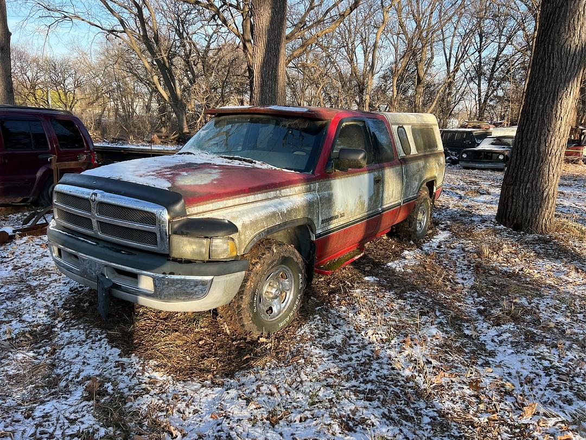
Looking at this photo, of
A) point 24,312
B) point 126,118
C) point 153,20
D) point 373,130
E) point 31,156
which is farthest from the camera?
point 126,118

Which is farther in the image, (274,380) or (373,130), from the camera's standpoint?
(373,130)

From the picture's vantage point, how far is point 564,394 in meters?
2.83

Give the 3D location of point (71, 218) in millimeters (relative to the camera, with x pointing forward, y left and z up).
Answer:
(3211, 1882, 12)

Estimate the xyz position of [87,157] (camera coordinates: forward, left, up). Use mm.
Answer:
(7875, 4288, 1297)

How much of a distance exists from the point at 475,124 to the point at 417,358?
2435cm

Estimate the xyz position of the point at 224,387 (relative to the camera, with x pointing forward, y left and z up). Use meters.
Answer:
(2.79, 0.50, -1.24)

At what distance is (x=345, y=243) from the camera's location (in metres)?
4.35

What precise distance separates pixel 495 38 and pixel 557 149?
121 feet

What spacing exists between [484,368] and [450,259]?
2576 mm

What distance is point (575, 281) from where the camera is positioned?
187 inches

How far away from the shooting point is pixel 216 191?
9.40 ft

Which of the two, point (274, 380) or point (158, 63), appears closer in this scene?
point (274, 380)

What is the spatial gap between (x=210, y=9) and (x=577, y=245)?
14412 mm

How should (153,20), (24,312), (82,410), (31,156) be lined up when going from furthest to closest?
(153,20)
(31,156)
(24,312)
(82,410)

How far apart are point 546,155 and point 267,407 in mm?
6016

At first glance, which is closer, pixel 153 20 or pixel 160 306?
pixel 160 306

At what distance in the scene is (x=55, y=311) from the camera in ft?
12.2

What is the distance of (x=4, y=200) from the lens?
681 cm

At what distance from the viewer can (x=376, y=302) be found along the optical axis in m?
4.12

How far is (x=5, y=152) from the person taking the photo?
6.74 meters

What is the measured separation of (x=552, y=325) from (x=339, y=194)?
248 cm

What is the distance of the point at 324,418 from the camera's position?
8.34 feet
